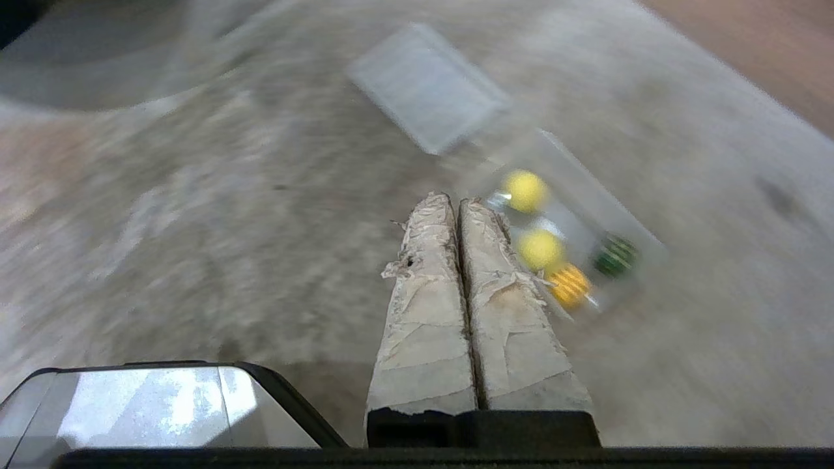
Looking at the picture, what's the actual width of the tennis ball seen at (525, 186)?
Options: 0.01 metres | 0.04 metres | 0.02 metres | 0.07 metres
0.07 metres
What depth would a depth sensor at the camera report for the tennis ball seen at (525, 186)?
Options: 0.67 metres | 1.41 metres
0.67 metres
